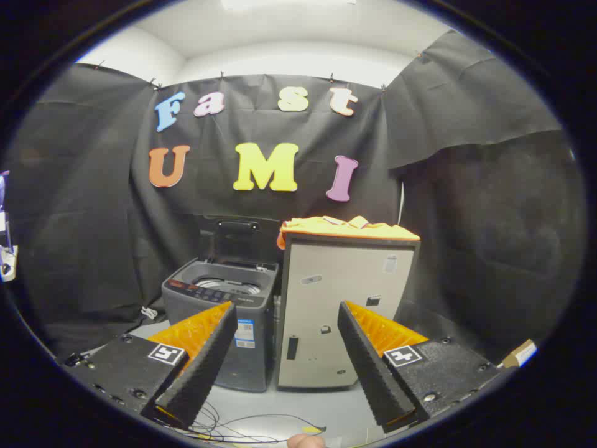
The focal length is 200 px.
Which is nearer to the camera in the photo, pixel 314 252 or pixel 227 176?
pixel 314 252

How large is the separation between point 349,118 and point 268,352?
4.872ft

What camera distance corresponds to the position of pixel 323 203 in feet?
3.701

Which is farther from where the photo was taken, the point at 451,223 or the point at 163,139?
the point at 163,139

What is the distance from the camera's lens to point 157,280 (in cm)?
111.4

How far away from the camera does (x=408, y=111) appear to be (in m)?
0.790

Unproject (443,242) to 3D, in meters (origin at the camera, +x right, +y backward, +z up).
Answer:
(0.651, -0.723, -0.095)

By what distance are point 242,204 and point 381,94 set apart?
51.72 inches

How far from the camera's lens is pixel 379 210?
43.02 inches

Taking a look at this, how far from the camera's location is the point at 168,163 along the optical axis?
0.974 m

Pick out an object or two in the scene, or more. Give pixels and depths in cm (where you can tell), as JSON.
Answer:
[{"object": "pale cabinet", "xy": [334, 312]}, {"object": "floor", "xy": [318, 404]}, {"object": "clothes", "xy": [346, 228]}, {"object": "drum", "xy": [231, 287], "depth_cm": 75.3}, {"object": "washer", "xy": [254, 365], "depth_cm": 58.1}]

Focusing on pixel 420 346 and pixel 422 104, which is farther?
pixel 422 104

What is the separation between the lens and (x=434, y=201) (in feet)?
2.546

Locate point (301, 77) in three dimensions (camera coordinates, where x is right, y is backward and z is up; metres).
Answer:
(0.034, -1.019, 1.169)

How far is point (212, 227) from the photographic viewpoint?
0.799 meters

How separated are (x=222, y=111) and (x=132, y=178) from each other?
739 millimetres

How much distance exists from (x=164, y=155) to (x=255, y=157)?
1.927 ft

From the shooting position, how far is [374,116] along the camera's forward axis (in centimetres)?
106.1
